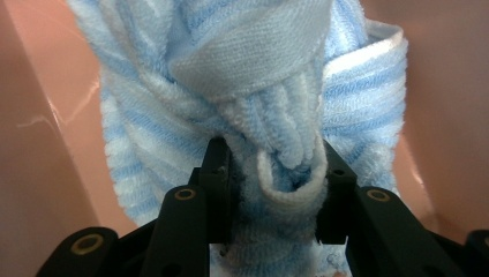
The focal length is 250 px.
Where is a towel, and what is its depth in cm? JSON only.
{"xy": [283, 167], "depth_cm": 8.1}
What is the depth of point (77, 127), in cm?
14.2
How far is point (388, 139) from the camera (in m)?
0.106
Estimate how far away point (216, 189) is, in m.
0.075
